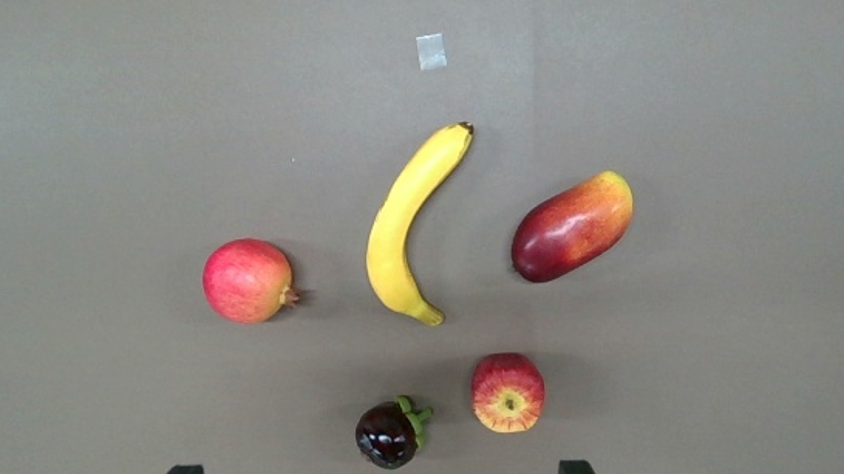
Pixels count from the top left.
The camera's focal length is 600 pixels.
[request] I'm curious how wide the pinkish-red round fruit at (249,274) is. Measure in millimetres.
[reply] 76 millimetres
[request] What would you say the width of the apple at (506,383) is (millimetres)?
[reply] 64 millimetres
[request] Camera-to-apple at (506,383) range (millimetres)?
[reply] 526 millimetres
